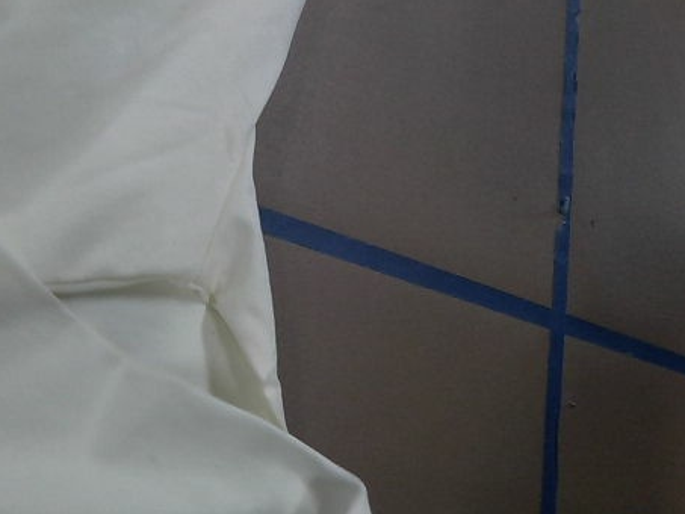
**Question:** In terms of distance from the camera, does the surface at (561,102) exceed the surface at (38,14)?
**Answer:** yes

